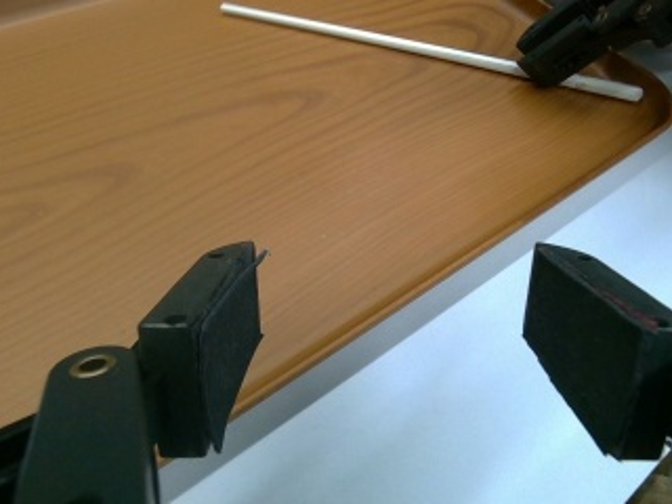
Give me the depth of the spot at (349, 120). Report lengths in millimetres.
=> 234 mm
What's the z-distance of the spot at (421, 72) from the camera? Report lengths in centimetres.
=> 25.7 cm
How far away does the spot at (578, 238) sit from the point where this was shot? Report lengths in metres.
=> 0.206 m
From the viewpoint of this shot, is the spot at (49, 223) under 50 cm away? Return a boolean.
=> True
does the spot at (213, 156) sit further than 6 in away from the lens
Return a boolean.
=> True
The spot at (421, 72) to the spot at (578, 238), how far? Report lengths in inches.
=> 5.0 in
